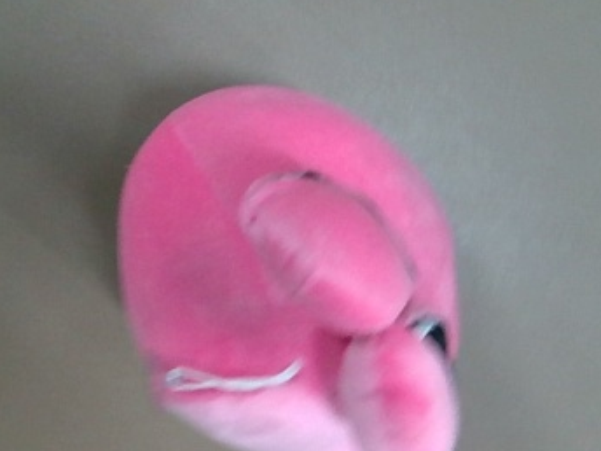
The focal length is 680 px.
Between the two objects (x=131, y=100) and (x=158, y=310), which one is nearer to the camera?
(x=158, y=310)

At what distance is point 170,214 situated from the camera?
0.261 m

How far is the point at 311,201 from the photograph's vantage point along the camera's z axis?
0.635 feet

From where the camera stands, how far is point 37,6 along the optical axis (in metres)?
0.362

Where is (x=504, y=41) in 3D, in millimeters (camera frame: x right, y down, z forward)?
(107, -97, 370)

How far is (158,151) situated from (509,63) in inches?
7.91

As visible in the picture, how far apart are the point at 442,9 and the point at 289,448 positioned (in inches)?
9.47

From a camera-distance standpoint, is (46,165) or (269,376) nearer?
(269,376)

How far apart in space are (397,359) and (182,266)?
0.092m

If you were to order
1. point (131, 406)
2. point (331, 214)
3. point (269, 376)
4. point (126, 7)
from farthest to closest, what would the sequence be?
point (131, 406), point (126, 7), point (269, 376), point (331, 214)

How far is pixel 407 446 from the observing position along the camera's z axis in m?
0.206

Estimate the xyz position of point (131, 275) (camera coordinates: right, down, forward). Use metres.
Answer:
(-0.071, 0.021, 0.278)

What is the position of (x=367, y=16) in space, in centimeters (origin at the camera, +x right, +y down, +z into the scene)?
(3.5, -11.0, 36.7)

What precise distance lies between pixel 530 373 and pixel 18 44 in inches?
13.47

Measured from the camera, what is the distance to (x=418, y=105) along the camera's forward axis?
1.225 feet

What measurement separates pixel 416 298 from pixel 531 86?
191 mm

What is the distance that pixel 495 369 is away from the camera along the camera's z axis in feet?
1.291

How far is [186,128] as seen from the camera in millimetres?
276

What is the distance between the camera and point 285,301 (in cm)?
23.2

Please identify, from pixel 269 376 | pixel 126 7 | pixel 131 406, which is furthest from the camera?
pixel 131 406

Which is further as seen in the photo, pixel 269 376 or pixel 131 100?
pixel 131 100

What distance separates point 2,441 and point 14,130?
18.7 cm

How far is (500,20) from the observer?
14.51 inches
